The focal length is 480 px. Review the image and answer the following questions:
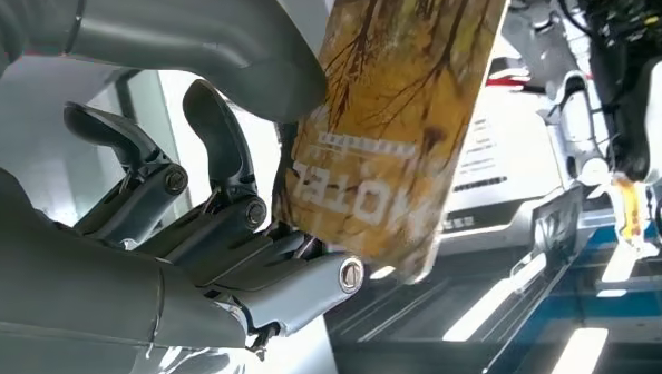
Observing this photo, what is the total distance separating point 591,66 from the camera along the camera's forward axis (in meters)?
1.629

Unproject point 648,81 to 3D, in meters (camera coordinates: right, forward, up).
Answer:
(0.977, 1.488, 0.326)

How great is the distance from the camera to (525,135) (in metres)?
7.168

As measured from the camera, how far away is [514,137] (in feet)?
23.734

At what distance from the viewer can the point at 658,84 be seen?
58.11 inches

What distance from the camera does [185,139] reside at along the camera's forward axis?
3216 mm

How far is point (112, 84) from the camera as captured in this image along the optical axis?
11.548ft

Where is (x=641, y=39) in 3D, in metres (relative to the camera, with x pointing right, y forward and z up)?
(1.030, 1.595, 0.492)

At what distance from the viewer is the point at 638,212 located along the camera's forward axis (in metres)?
1.602

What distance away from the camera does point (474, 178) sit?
757.8 cm

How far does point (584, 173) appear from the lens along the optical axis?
1544 millimetres

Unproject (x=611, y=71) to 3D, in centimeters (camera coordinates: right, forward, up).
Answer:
(91.5, 157.4, 37.8)
